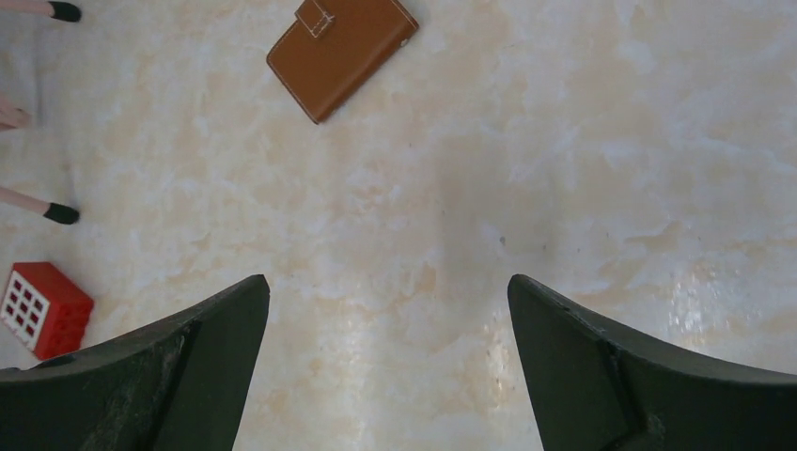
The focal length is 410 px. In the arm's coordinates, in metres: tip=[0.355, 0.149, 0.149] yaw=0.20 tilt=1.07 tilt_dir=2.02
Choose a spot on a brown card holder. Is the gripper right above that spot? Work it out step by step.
Brown card holder: at (344, 37)
Where the gripper would land: (472, 285)
Offset right in the picture ≈ -0.082 m
Offset up in the picture ≈ 0.180 m
Picture right, in the arm's axes = (cos(yaw), sin(yaw)) = (cos(0.20), sin(0.20)) = (0.980, 0.199)
Picture up, in the arm's axes = (-sin(yaw), cos(yaw)) = (-0.199, 0.980)
Move = offset right × picture right + offset up × picture up = -0.082 × (0.980, 0.199) + 0.180 × (-0.199, 0.980) = (-0.116, 0.160) m
Goal = tip + move = (0.355, 0.149) + (-0.116, 0.160) = (0.239, 0.309) m
Length of the move = √((-0.116)² + 0.160²) = 0.198 m
Lined up (within 0.02 m)? 0.198 ≥ 0.02, so no
